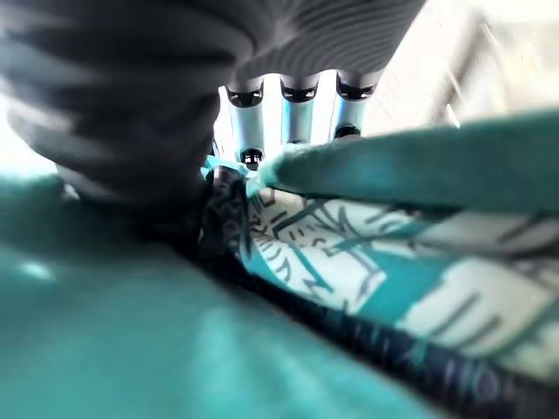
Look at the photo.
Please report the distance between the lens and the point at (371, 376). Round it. Roughly 7 cm
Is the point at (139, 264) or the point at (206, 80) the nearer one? The point at (206, 80)
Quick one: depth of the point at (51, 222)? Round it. Roughly 9 cm
